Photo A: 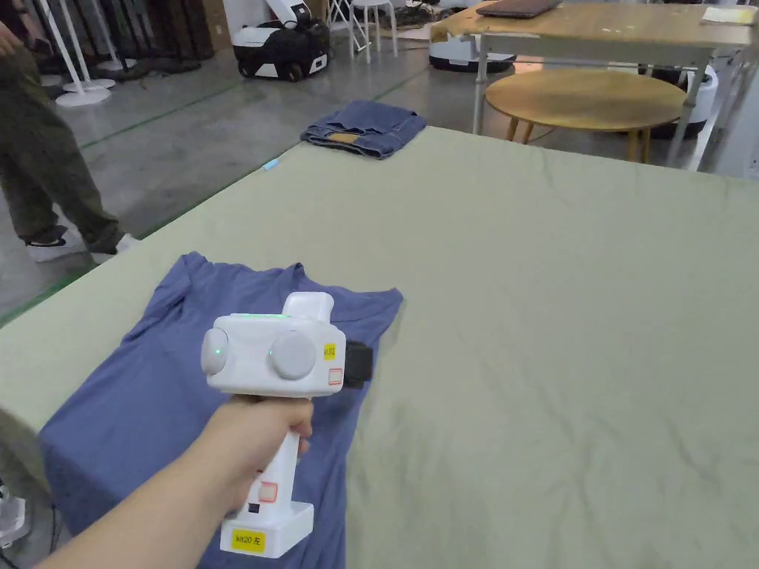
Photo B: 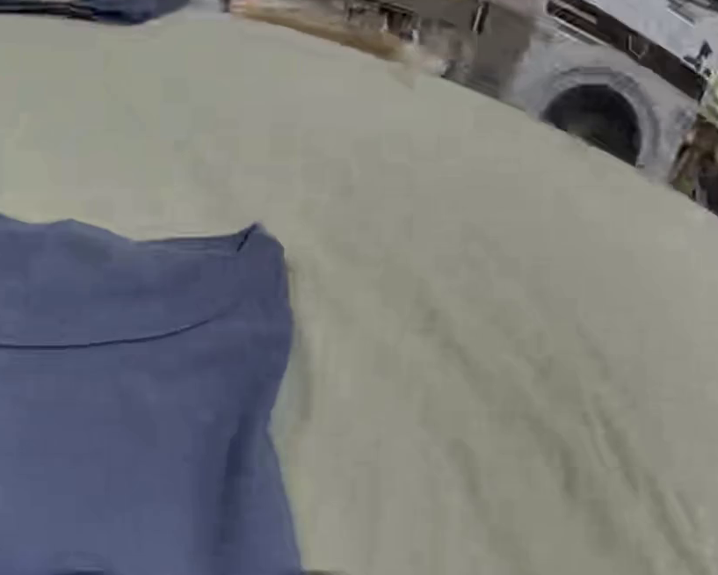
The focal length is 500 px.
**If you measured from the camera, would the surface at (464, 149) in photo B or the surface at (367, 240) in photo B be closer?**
the surface at (367, 240) in photo B

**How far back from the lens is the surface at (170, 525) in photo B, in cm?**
10.9 centimeters

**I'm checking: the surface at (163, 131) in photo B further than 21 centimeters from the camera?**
yes

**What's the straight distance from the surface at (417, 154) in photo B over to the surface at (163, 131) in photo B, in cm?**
23.7 centimeters

